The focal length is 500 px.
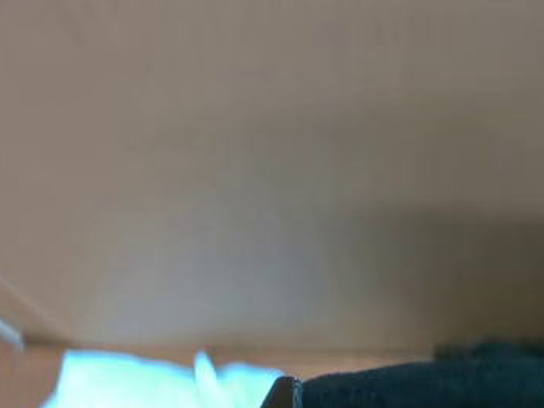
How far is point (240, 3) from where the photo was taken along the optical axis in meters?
0.262

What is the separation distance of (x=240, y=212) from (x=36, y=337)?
408 mm

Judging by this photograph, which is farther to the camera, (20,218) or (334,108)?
(20,218)

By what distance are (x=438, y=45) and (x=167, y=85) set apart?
0.157 meters

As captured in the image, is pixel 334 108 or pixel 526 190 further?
pixel 526 190

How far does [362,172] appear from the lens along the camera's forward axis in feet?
1.118

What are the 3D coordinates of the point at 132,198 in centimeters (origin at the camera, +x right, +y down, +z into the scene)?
(-10.6, -0.4, 39.7)

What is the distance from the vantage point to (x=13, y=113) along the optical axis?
344 mm

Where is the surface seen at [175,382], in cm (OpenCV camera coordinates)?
(-10.8, 20.2, 57.0)

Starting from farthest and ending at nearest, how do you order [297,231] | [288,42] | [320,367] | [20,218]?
[320,367], [20,218], [297,231], [288,42]

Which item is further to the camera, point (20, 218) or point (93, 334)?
point (93, 334)

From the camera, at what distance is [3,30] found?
29.4 centimetres

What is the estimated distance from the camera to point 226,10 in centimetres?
26.5

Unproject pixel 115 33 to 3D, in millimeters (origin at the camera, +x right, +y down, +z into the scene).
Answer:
(-84, -92, 285)

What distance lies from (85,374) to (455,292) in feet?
1.454

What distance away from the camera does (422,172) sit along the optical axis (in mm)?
333

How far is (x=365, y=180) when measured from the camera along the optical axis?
34.6 cm

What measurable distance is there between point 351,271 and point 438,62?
0.694 feet

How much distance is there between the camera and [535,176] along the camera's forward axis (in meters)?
0.322

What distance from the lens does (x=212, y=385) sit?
0.539 metres

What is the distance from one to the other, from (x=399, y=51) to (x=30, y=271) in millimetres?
415

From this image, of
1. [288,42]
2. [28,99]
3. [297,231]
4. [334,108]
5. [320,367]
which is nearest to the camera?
[288,42]

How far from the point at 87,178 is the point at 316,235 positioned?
17.7 cm
